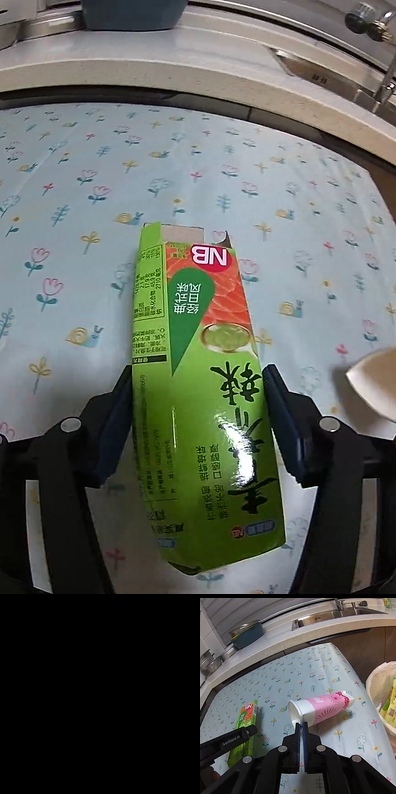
1. Please give distance of the blue basin @ (248, 634) from point (305, 704). Round it. Tell me briefly.
I'd say 76 cm.
2. Check which of the carton @ (245, 720) and the sink @ (338, 615) is farther from the camera. Tell me briefly.
It would be the sink.
3. Tell me the distance between the camera and the blue basin @ (248, 634). Round it. Tell me briefly.
Its depth is about 65 cm.
4. How far away from the viewer does point (255, 612) sit? Round it. Tell me briefly.
It's 76 cm away.
5. For my depth test, please say which of point (316, 617) and point (290, 674) is the farther object. Tell me briefly.
Farther: point (316, 617)
6. Camera-to-point (267, 640) range? Round it. Tell me briefly.
Close to 54 cm.
7. So how far away from us is point (248, 708) in this picture? Round it. Tell me briefly.
23 cm or so.
8. What distance separates the sink @ (338, 615) from point (267, 640)? Round it. Tell me briefly.
They're about 59 cm apart.
